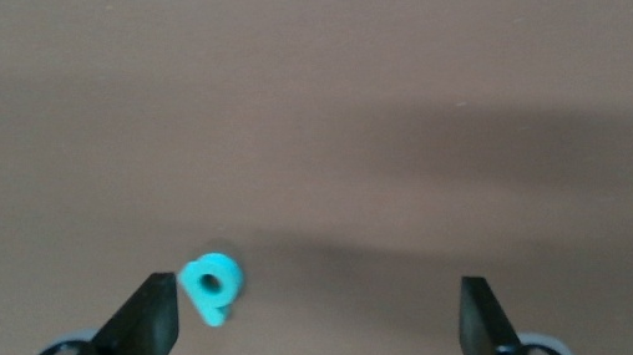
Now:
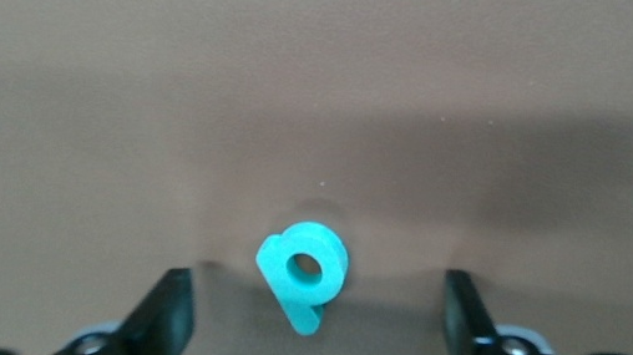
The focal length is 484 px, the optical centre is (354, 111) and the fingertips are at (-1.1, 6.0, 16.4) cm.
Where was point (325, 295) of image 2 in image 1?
[225, 301]
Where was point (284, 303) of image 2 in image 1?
[197, 305]
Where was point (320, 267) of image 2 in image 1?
[221, 283]
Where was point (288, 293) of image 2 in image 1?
[200, 299]
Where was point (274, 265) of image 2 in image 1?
[190, 282]
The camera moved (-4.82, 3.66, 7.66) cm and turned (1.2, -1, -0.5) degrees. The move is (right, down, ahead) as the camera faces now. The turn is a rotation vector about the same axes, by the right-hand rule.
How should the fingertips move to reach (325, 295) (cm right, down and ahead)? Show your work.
Match in image 1: (225, 301)
Lens distortion: small
Without the rotation = (225, 301) rotated by (-1.2, 1, 0.5) degrees = (231, 311)
Disparity in x = 231 − 325 = -94 px
Pixels from centre = 231 − 354 = -123 px
Depth = (focal length × move right − pixels from centre × move ahead) / disparity = (484 × (-4.82) − (-123) × 7.66) / (-94) = (-2332.88 − (-942.18)) / (-94) = -1390.7 / (-94) = 14.8 cm
Right of the camera = (x − centre x) × depth / focal length = (325 − 354) × 14.8 / 484 = -0.9 cm
Down from the camera = (y − centre y) × depth / focal length = (295 − 111) × 14.8 / 484 = 5.6 cm
Offset = (right, down, depth) − fingertips = (-0.9, 5.6, 14.8) − (-1.1, 6.0, 16.4) = (0.2, -0.4, -1.6) cm
Is that point where the fingertips would close? yes
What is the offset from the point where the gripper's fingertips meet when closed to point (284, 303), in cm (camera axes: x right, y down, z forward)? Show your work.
Match in image 1: (197, 305)
Lens distortion: small
Without the rotation = (197, 305) rotated by (-1.2, 1, 0.5) degrees = (203, 314)
Disparity in x = 203 − 284 = -81 px
Pixels from centre = 203 − 354 = -151 px
Depth = (focal length × move right − pixels from centre × move ahead) / disparity = (484 × (-4.82) − (-151) × 7.66) / (-81) = (-2332.88 − (-1156.66)) / (-81) = -1176.22 / (-81) = 14.5 cm
Right of the camera = (x − centre x) × depth / focal length = (284 − 354) × 14.5 / 484 = -2.1 cm
Down from the camera = (y − centre y) × depth / focal length = (303 − 111) × 14.5 / 484 = 5.8 cm
Offset = (right, down, depth) − fingertips = (-2.1, 5.8, 14.5) − (-1.1, 6.0, 16.4) = (-1.0, -0.2, -1.9) cm
Is that point where the fingertips would close? yes
